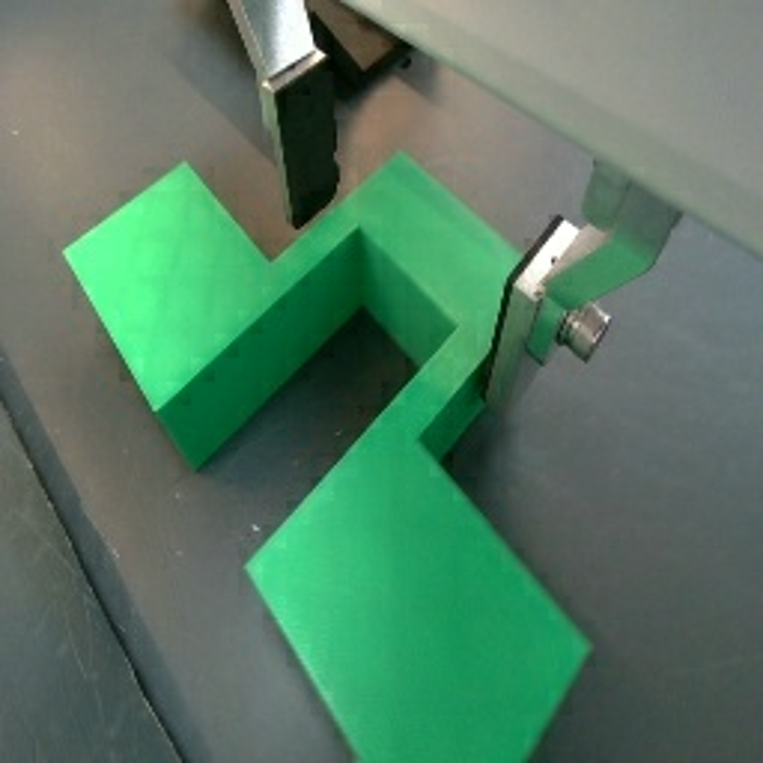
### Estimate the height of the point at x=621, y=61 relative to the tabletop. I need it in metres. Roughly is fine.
0.10

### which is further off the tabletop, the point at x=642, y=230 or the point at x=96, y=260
point at x=642, y=230

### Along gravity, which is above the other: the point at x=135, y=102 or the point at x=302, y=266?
point at x=302, y=266

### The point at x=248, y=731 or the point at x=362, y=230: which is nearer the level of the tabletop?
point at x=248, y=731

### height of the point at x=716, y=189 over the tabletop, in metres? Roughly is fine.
0.10

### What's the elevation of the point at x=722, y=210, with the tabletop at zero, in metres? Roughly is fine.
0.10

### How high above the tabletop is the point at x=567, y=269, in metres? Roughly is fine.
0.06

